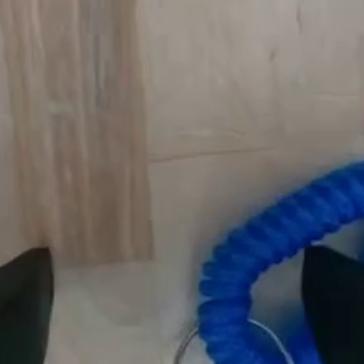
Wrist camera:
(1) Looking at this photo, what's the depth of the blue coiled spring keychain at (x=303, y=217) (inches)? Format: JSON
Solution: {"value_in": 3.9}
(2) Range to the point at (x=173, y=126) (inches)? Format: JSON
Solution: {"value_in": 4.0}
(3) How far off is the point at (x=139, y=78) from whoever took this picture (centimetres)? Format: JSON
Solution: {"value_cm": 9.7}
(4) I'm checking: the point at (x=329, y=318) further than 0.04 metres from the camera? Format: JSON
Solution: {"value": true}
